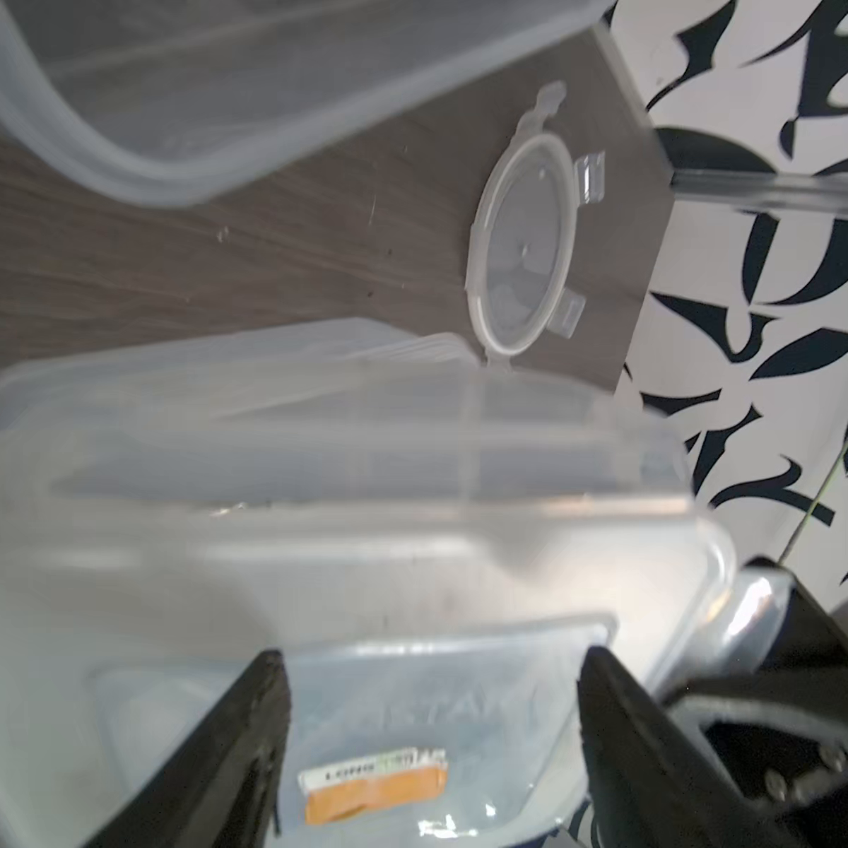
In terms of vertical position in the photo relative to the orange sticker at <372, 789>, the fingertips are further up.
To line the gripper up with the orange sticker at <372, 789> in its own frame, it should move 1.5 centimetres left and 6.1 centimetres down.
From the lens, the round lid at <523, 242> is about 36.5 centimetres away.
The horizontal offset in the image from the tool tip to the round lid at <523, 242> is 7.8 centimetres right.
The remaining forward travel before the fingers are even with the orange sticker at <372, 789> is 1.1 centimetres.
